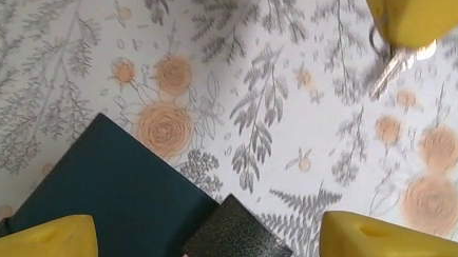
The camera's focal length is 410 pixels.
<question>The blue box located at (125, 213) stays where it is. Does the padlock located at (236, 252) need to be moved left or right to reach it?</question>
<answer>left</answer>
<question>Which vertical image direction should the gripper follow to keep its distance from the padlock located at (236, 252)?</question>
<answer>up</answer>
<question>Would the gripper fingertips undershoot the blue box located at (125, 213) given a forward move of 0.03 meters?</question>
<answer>yes</answer>
